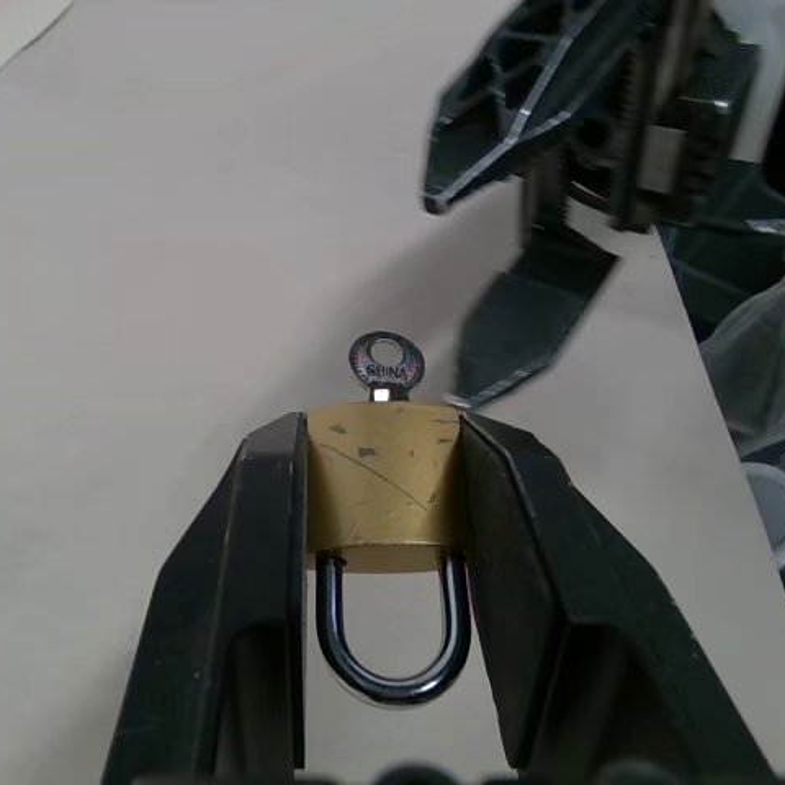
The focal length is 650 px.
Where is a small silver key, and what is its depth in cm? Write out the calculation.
Pixel: (386, 367)
Endpoints: (350, 365), (424, 365)
Size in the image = 424 - 350 = 74 px
Physical size ≈ 1.3 cm
Distance = focal length · physical size / size in the image = 650 · 1.3 / 74 = 11.4 cm
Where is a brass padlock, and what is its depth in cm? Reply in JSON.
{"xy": [383, 493], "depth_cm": 8.8}
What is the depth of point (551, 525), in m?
0.07
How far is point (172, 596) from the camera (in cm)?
6.5
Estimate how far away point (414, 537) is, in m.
0.09
